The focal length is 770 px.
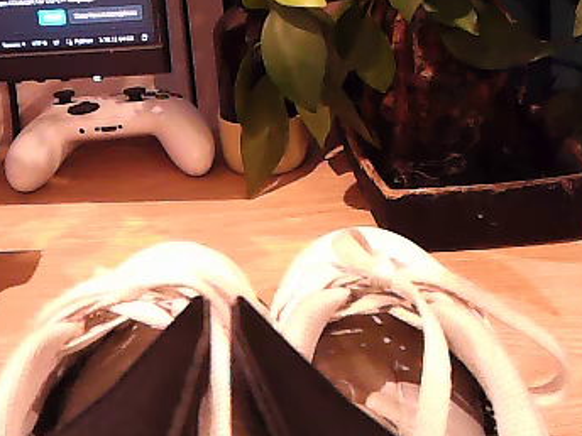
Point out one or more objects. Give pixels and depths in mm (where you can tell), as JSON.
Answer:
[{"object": "white shoes", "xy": [334, 325]}, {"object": "white game controller", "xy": [107, 134], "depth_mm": 576}, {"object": "potted plant", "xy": [450, 4], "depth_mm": 412}]

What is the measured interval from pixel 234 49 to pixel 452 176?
6.75 inches

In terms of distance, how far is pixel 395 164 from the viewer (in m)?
0.502

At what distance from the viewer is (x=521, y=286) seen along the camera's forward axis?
1.403ft

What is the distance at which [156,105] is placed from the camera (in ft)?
1.890

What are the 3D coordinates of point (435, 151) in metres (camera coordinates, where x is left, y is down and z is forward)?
(-0.094, -0.044, 0.517)

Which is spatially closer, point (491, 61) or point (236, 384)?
point (236, 384)

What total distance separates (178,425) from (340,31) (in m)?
0.372

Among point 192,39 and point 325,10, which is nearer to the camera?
point 325,10

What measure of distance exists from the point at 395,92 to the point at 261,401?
407mm

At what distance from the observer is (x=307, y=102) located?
43.2 cm

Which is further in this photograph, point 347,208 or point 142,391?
point 347,208

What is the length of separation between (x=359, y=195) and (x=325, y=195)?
23mm

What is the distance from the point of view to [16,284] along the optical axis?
44.8cm

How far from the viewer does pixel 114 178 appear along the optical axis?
577 millimetres

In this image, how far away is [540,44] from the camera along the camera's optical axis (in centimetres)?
43.5

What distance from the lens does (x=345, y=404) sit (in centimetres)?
9.5

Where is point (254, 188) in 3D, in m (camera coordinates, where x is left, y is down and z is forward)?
(0.025, -0.021, 0.535)
